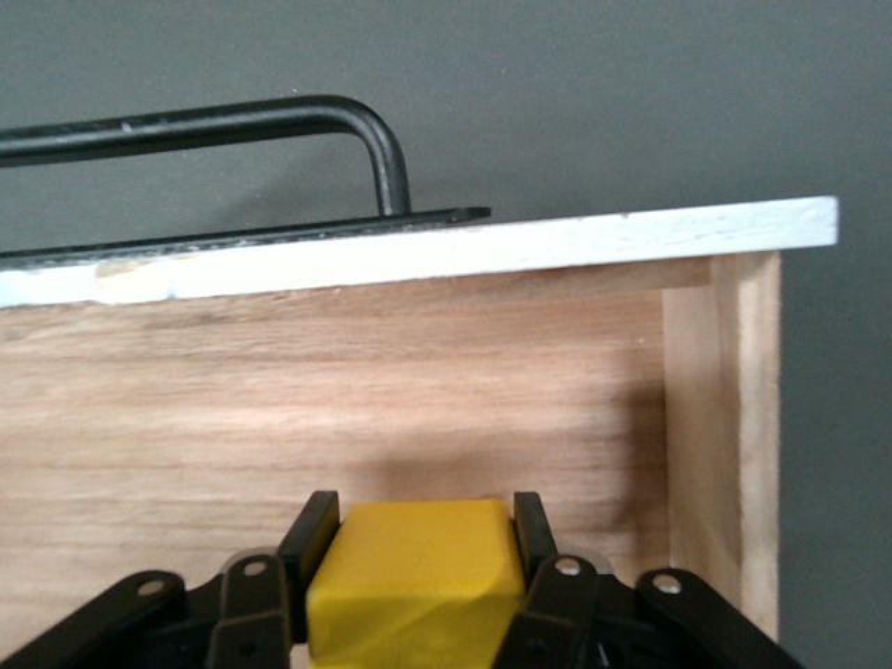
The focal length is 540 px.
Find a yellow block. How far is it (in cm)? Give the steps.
Location: (416, 588)
Endpoints: (311, 584), (523, 584)
Apparent span = 523 − 311 = 212 px
Actual span ≈ 4.7 cm
Distance = focal length × actual span / apparent span = 540 × 4.7 / 212 = 12.0 cm
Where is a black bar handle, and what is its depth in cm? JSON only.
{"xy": [308, 114], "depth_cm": 12.9}
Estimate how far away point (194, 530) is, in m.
0.19
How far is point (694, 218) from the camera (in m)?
0.10
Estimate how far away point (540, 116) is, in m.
0.26
